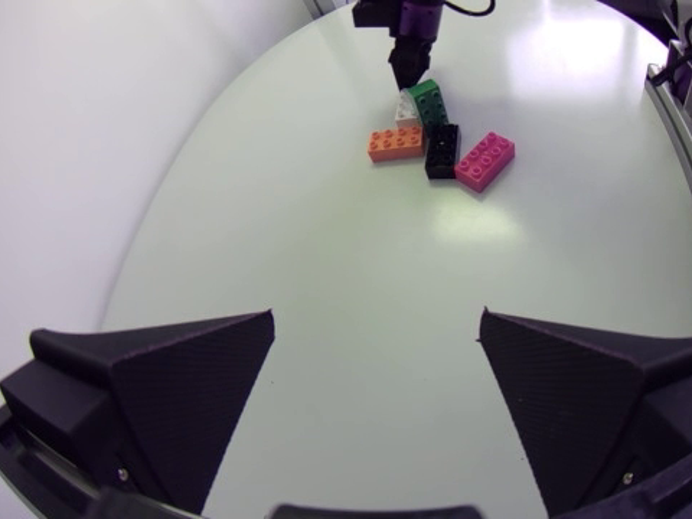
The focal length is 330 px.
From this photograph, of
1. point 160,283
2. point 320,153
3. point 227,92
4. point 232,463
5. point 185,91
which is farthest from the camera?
point 227,92

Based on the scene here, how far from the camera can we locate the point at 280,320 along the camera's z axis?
33.0cm

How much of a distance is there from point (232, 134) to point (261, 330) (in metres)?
0.559

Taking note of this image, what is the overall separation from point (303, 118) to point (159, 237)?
0.327 metres

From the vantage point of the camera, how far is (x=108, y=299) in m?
0.533

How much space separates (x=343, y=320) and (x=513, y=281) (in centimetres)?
15.5

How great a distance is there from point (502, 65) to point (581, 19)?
237 millimetres

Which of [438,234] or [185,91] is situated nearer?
[438,234]

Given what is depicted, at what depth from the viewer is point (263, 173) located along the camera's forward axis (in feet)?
1.496

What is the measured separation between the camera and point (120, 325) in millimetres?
469

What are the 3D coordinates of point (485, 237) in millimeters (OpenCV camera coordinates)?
(124, -19, 275)

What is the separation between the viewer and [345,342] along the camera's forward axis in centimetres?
29.0

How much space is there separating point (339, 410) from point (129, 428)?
242mm

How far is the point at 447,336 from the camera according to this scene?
0.253 metres

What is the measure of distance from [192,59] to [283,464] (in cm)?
84.2

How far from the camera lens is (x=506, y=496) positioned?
0.175 m

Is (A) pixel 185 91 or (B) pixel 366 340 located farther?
(A) pixel 185 91

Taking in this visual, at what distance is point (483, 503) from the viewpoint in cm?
18.0

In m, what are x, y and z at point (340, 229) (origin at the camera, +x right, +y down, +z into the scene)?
(-0.005, -0.031, 0.348)

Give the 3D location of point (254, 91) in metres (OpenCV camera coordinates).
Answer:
(-0.205, -0.355, 0.621)

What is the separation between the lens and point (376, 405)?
0.829 feet

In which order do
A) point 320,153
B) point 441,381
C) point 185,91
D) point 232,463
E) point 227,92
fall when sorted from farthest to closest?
point 227,92
point 185,91
point 320,153
point 232,463
point 441,381

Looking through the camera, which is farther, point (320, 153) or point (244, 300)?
point (320, 153)
